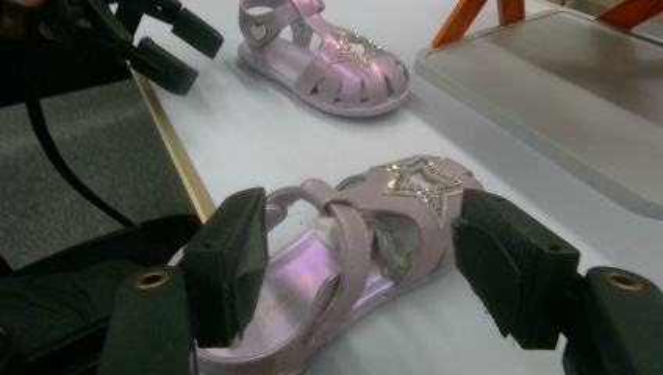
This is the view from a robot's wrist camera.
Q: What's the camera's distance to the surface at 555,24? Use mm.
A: Approximately 395 mm
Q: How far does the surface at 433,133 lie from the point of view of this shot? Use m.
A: Approximately 0.273 m
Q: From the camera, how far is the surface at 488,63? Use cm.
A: Approximately 33.0 cm
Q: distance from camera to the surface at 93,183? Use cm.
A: Approximately 113.9 cm
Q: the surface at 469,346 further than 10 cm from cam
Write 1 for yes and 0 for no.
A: 1
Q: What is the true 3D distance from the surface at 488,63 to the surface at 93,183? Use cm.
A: Approximately 125.7 cm
